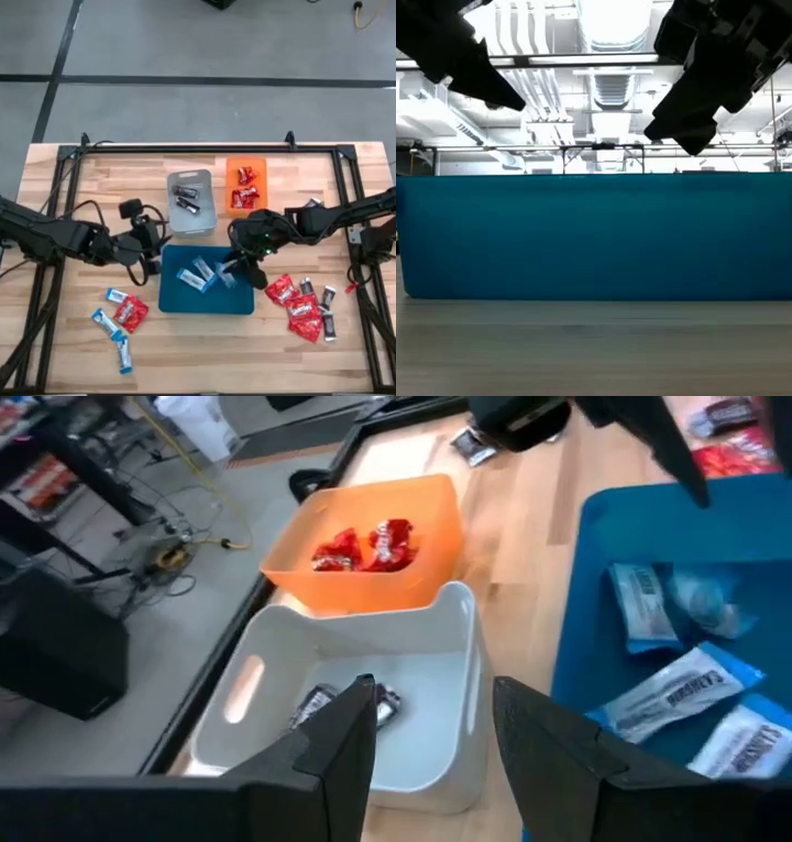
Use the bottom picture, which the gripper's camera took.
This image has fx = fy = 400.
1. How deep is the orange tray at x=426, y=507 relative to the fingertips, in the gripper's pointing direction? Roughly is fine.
0.32 metres
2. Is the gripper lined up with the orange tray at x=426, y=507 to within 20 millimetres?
no
